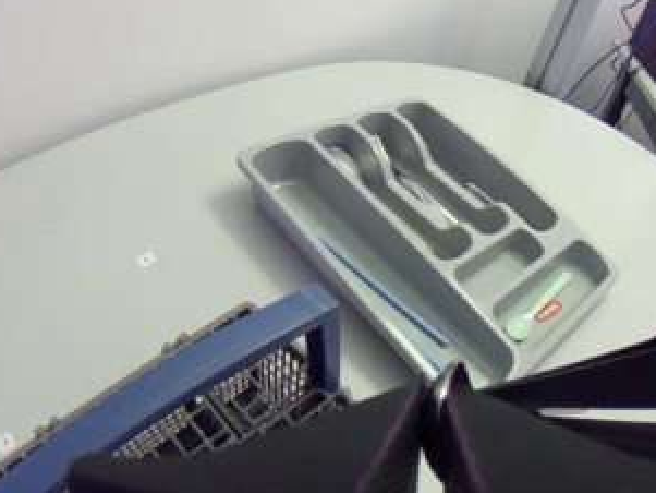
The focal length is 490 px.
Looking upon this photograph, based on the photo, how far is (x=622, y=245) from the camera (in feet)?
1.891

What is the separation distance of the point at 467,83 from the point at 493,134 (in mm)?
159

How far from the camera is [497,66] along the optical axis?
1.148m

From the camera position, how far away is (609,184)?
2.191ft

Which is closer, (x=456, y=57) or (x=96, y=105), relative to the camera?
(x=96, y=105)

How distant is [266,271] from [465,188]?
0.277 m

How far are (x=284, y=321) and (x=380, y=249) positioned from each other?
0.315 meters

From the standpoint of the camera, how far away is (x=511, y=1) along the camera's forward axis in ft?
3.256

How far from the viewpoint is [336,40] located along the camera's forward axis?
0.811 m

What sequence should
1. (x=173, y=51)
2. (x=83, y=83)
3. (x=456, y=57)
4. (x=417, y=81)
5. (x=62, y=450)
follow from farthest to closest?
(x=456, y=57)
(x=417, y=81)
(x=173, y=51)
(x=83, y=83)
(x=62, y=450)

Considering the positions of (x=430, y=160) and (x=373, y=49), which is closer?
(x=430, y=160)

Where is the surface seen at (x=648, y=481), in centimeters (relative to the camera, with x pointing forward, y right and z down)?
(3.8, 3.1, 2.4)

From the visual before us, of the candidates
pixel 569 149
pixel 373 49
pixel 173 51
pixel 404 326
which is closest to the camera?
pixel 404 326

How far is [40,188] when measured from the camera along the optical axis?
0.544 m

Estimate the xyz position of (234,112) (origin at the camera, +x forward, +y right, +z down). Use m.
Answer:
(0.678, -0.138, -0.188)

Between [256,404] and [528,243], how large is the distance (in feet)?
1.196

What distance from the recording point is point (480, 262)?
49.1cm

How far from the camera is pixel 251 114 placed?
0.679m

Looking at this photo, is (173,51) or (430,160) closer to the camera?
(430,160)

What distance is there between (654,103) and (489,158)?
0.725m

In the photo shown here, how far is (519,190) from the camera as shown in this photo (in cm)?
56.1

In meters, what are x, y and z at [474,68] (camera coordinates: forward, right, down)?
(1.097, 0.335, -0.432)

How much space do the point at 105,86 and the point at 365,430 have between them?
0.677m
